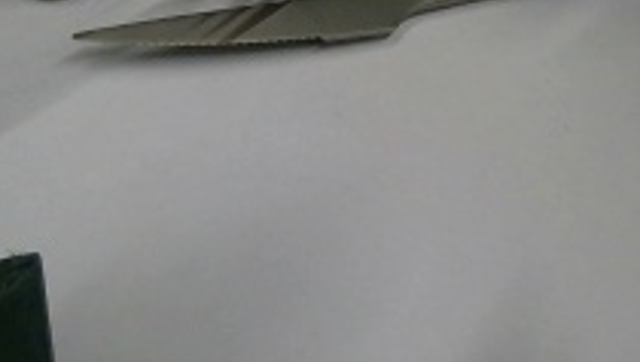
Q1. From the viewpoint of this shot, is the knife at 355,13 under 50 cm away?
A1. Yes.

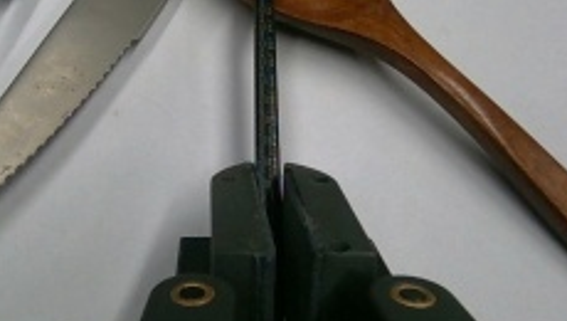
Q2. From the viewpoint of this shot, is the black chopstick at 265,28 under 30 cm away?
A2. Yes.

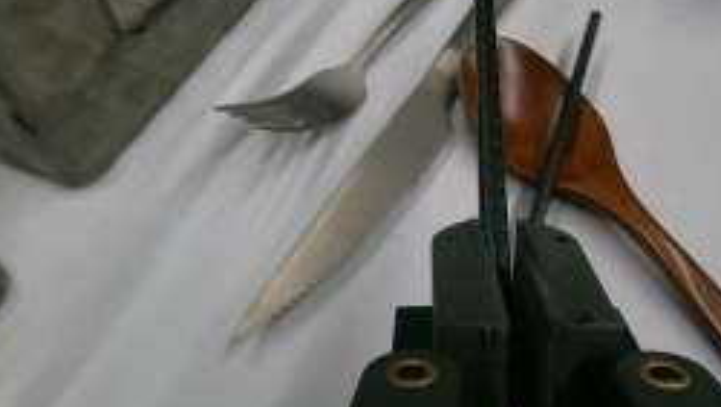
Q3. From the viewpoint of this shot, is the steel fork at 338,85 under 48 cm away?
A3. Yes.

